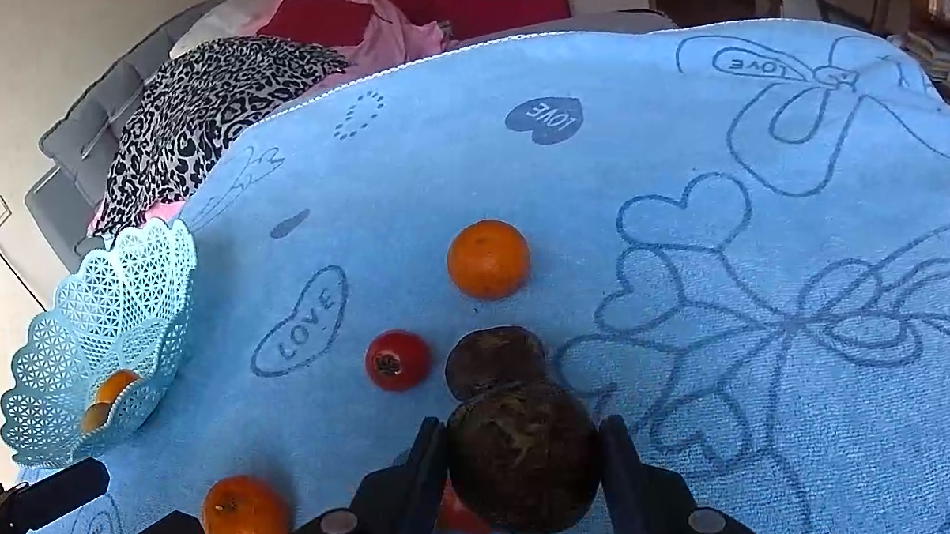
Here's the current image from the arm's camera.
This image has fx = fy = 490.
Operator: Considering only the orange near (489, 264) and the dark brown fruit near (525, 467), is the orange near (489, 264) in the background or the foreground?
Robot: the background
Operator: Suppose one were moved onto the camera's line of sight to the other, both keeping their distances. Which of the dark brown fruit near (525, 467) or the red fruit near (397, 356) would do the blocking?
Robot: the dark brown fruit
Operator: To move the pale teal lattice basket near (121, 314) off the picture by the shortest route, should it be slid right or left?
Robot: left
